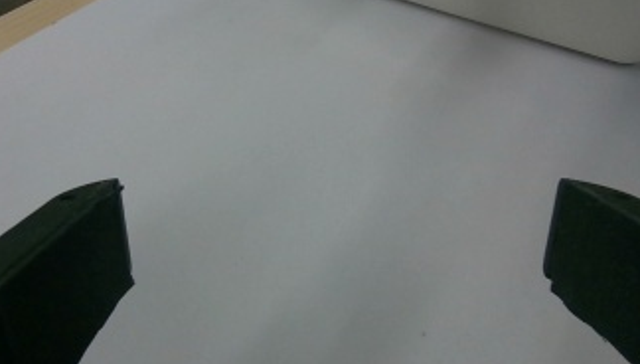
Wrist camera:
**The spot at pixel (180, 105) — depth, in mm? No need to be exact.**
277 mm.

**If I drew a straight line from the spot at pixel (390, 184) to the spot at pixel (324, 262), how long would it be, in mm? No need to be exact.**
59 mm.

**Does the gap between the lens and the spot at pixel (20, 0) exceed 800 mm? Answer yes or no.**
Yes.

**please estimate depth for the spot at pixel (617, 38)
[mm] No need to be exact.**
277 mm.

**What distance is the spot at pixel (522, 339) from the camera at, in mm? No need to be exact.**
188 mm.

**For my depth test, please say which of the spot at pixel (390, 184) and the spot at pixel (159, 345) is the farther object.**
The spot at pixel (390, 184).

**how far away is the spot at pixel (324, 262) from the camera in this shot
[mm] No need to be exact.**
209 mm.

